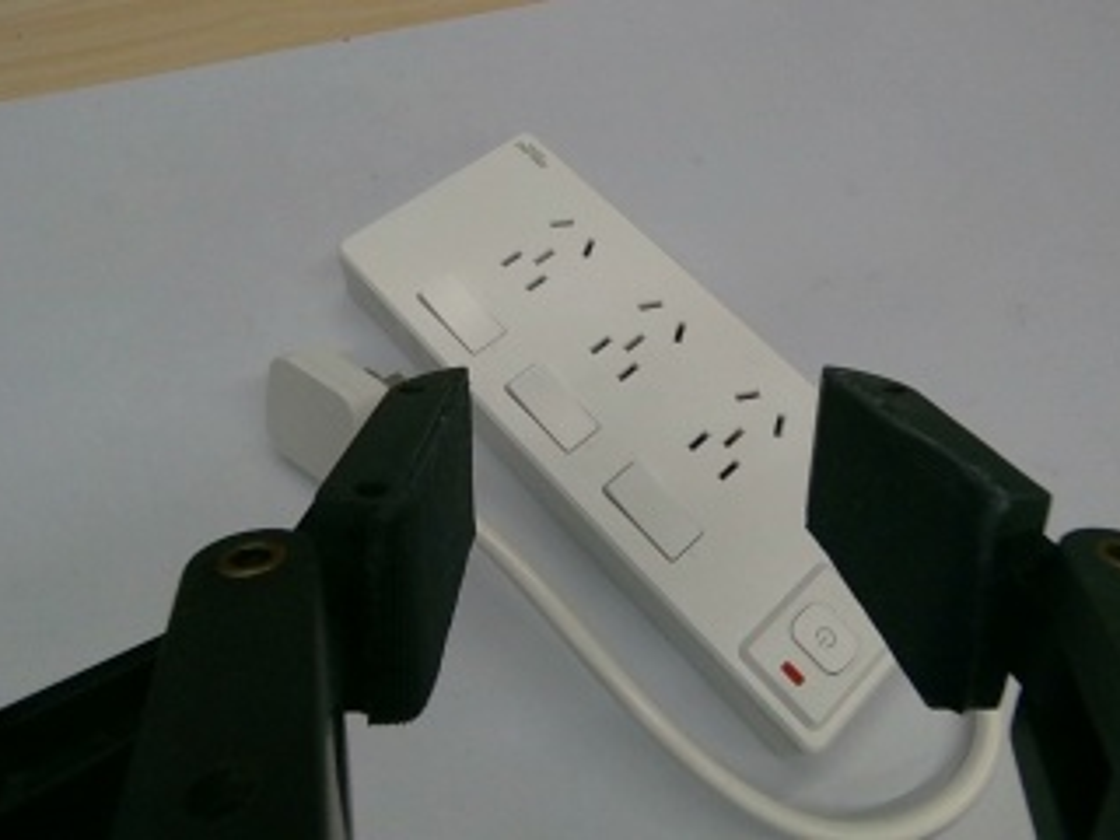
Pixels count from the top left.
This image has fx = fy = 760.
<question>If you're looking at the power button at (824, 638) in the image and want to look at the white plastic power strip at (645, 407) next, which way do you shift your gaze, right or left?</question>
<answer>left</answer>
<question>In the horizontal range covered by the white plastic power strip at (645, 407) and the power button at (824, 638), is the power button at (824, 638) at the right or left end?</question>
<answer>right</answer>
